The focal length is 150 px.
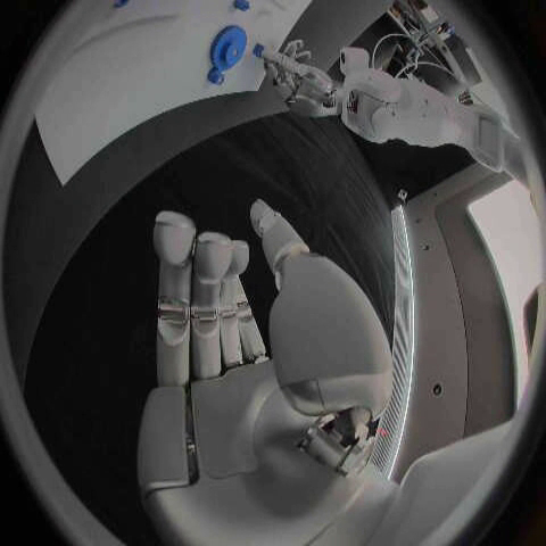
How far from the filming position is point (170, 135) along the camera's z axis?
198mm

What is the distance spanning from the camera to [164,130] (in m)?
0.177

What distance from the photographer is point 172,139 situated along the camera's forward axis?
0.208 m

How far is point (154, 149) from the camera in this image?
18.8 cm
